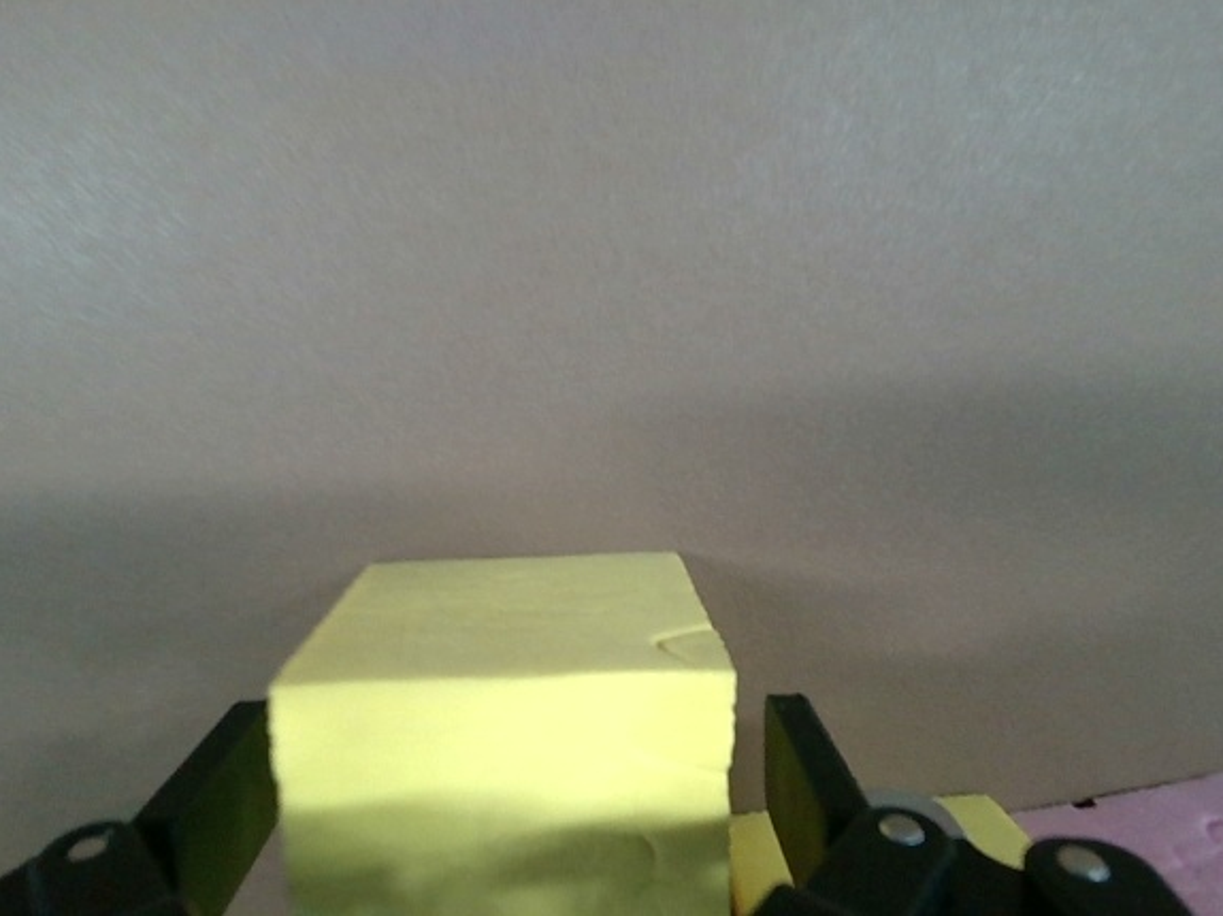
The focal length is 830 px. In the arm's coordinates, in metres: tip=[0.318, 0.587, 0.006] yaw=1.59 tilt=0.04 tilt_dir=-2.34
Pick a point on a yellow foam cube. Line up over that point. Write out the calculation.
Yellow foam cube: pixel (503, 738)
Spot straight below the gripper: (525, 708)
Error right in the picture ≈ 0.002 m
Error up in the picture ≈ 0.020 m, after correcting for the viewing angle (in raw pixels, the point is below the landing spot)
Picture right, in the arm's axes = (cos(yaw), sin(yaw)) = (cos(1.59), sin(1.59)) = (-0.019, 1.000)
Picture up, in the arm's axes = (-sin(yaw), cos(yaw)) = (-1.000, -0.019)
Move = error right × picture right + error up × picture up = 0.002 × (-0.019, 1.000) + 0.020 × (-1.000, -0.019) = (-0.020, 0.002) m
Target = tip + move = (0.318, 0.587) + (-0.020, 0.002) = (0.298, 0.589) m
Length of the move = √((-0.020)² + 0.002²) = 0.02010 m
Already lined up (within 0.02 m)? 0.02010 ≥ 0.02, so no
